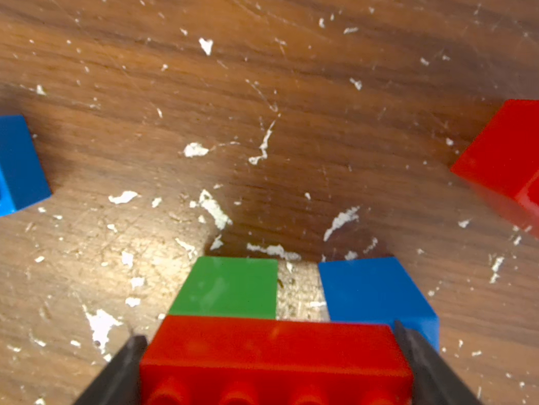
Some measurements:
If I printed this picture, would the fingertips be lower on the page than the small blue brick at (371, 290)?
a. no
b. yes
b
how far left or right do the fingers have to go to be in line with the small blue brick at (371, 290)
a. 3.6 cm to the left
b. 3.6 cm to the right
b
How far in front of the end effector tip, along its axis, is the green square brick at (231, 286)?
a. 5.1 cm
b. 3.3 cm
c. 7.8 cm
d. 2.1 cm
d
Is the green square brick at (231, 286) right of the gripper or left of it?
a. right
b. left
b
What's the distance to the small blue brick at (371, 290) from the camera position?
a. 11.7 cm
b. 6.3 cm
a
